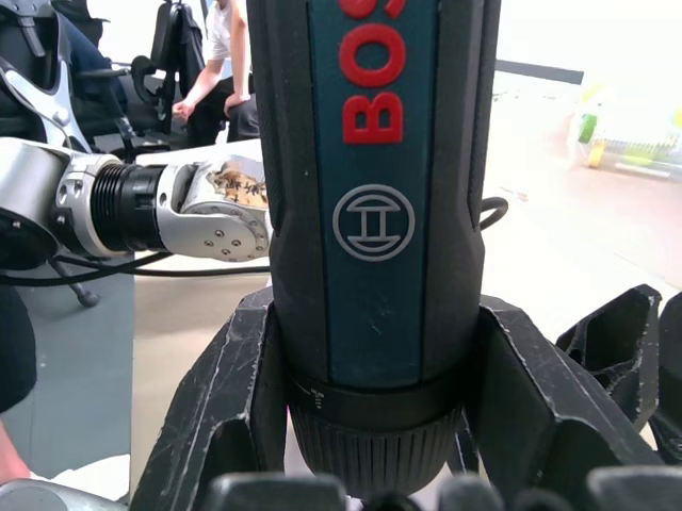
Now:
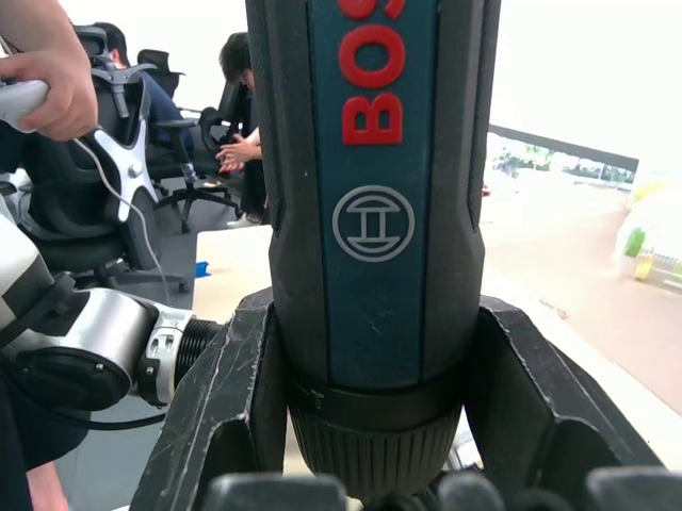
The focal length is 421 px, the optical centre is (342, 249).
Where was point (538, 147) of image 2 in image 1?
hidden
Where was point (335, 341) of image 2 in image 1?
on the gripper
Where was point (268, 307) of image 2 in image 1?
on the gripper
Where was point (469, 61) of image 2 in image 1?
on the gripper
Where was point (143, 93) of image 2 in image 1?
[59, 30]
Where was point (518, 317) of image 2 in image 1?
on the gripper
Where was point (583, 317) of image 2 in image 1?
[543, 199]
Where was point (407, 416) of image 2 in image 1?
on the gripper
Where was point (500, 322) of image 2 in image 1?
on the gripper
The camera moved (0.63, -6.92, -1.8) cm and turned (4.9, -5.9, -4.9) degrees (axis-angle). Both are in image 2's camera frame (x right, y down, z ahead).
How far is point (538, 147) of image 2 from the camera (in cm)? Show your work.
Same point in image 1: hidden, so can't triangulate
Estimated depth ~ 96.7 cm
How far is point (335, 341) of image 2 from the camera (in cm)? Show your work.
Same point in image 1: it moves with the camera, so can't triangulate
Estimated depth ~ 6.8 cm
